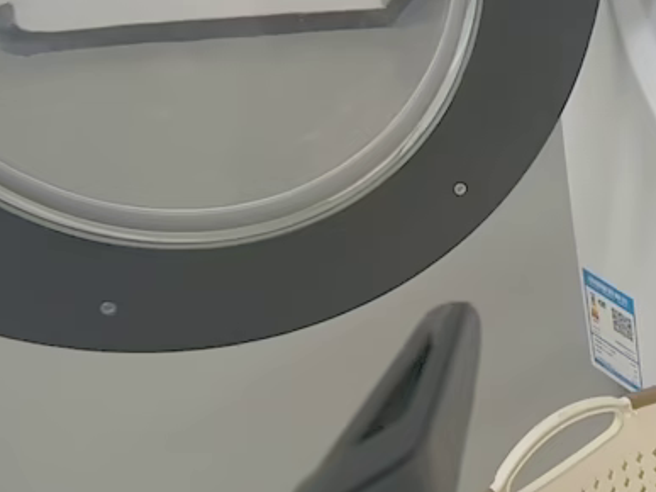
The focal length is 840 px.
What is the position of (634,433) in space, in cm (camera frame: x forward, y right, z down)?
(52.1, 19.4, 12.6)

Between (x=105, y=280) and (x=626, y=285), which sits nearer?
(x=105, y=280)

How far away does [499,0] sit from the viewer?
0.439 m

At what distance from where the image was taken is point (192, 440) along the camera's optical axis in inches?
32.07

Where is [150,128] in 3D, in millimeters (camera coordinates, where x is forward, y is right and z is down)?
(446, -81, -57)

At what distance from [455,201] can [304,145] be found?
9.6cm

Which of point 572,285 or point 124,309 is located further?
point 572,285

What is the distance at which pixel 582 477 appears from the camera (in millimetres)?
515

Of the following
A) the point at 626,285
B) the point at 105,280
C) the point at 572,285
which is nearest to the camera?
the point at 105,280

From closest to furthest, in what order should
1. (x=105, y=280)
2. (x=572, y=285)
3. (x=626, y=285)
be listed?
1. (x=105, y=280)
2. (x=626, y=285)
3. (x=572, y=285)

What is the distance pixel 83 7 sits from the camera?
1.361 feet

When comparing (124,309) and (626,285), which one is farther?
(626,285)

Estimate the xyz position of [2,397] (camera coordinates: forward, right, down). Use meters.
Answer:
(0.945, -0.296, 0.144)

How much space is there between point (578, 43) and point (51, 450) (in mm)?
615

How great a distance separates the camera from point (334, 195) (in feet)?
1.570

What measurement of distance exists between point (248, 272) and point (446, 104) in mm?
141

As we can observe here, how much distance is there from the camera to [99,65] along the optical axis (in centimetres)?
42.7

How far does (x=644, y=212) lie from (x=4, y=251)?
0.367m

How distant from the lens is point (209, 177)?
46.2cm

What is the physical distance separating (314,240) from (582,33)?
193mm

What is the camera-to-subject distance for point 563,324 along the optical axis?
79.8 centimetres

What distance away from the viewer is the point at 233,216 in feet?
1.556

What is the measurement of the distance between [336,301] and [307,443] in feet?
0.951
